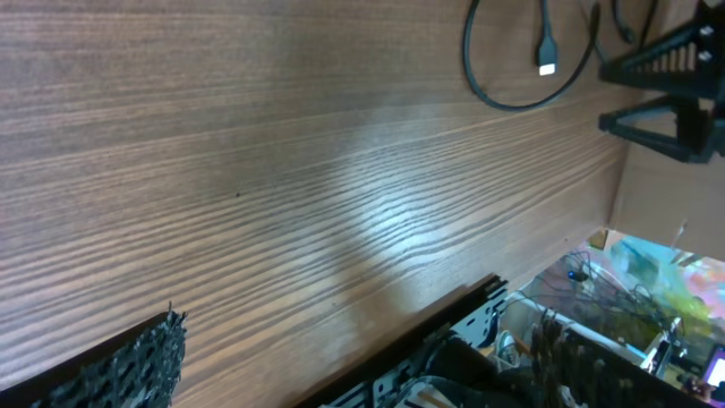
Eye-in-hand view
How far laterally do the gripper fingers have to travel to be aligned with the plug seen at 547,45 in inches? right by 8.0
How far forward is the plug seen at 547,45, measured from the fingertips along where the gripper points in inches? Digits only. 14.5
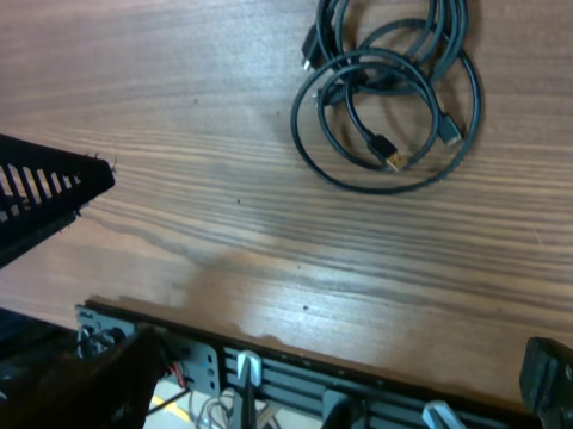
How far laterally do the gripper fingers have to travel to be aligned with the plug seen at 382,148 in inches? right by 1.0
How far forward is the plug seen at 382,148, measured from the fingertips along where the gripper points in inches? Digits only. 8.4
